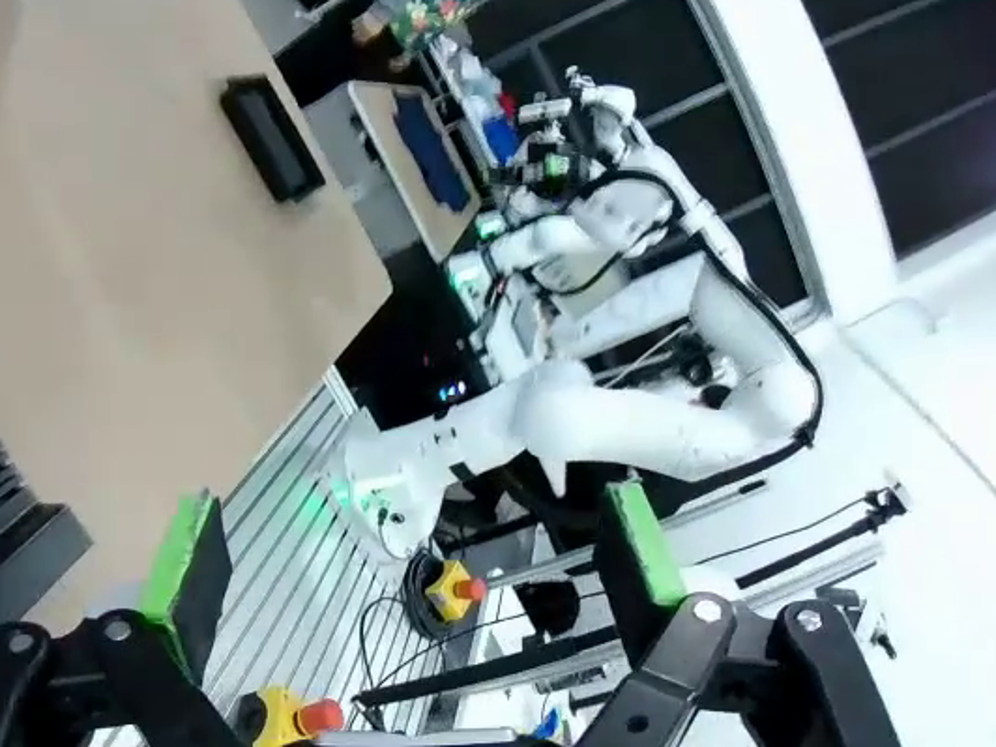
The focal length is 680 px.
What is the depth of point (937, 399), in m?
3.000
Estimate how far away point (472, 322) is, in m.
2.114
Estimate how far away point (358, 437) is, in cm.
105.3
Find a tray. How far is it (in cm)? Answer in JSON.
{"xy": [272, 143], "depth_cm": 90.4}
